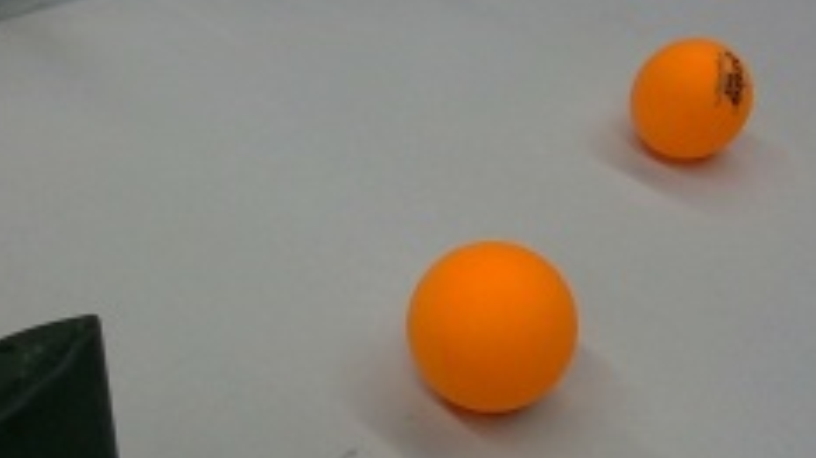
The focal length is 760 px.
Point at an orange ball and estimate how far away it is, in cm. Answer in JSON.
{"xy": [492, 312], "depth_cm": 16.5}
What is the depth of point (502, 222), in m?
0.240
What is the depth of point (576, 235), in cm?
23.7
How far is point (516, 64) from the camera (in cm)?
31.0
